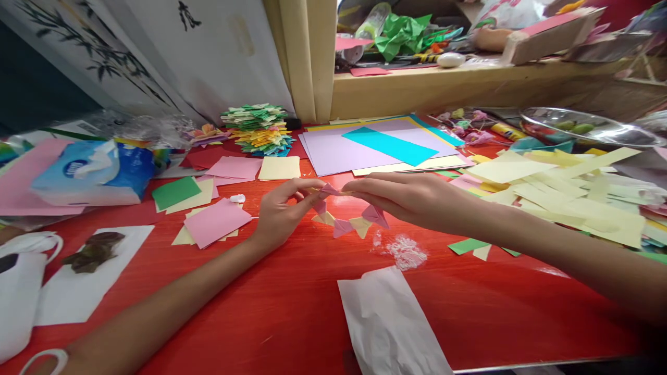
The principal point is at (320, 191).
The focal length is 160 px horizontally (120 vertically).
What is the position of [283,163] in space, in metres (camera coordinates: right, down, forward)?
(-0.078, -0.077, 0.344)

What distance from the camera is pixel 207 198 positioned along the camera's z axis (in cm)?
29.2

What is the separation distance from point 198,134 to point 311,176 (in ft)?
1.042

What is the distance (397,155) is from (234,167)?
0.341 m

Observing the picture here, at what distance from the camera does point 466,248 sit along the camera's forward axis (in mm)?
210

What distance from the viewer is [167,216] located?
27.5 centimetres

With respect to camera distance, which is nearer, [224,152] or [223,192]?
[223,192]

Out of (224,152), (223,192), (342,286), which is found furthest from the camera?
(224,152)

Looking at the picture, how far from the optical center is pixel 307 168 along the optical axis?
1.119 ft

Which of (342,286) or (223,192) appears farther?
(223,192)

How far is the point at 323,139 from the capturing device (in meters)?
0.404

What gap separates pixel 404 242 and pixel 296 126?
444mm

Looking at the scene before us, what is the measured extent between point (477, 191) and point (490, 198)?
0.021 metres

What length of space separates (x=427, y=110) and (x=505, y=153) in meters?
0.290

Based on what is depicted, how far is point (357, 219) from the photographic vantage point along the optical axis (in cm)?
20.1

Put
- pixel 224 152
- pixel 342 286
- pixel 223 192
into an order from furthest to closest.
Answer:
pixel 224 152, pixel 223 192, pixel 342 286

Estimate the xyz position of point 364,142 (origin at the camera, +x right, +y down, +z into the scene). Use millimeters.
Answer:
(101, -154, 386)

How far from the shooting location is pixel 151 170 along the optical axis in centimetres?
31.9

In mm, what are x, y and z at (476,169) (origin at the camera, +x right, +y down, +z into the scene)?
(282, -54, 300)

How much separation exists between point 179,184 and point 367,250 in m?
0.372

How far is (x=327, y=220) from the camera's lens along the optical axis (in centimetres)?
22.4

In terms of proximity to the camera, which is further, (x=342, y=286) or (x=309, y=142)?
(x=309, y=142)

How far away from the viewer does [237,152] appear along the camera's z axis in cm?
37.9
